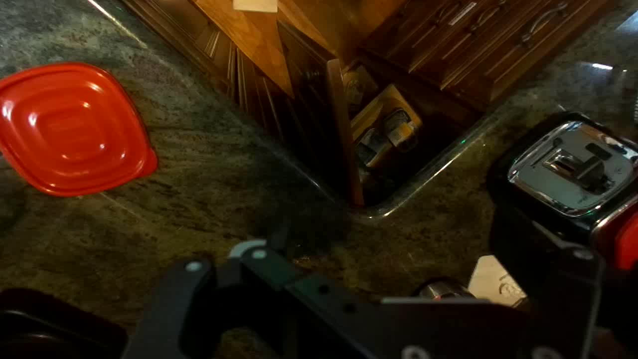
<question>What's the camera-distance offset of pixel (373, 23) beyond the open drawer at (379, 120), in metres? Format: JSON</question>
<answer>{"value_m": 0.339}</answer>
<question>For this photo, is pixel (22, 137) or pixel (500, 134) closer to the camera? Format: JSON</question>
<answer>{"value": "pixel (22, 137)"}</answer>
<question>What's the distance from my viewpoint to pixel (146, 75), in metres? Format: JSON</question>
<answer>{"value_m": 0.435}</answer>
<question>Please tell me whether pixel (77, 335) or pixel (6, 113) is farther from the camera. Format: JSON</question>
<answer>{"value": "pixel (77, 335)"}</answer>
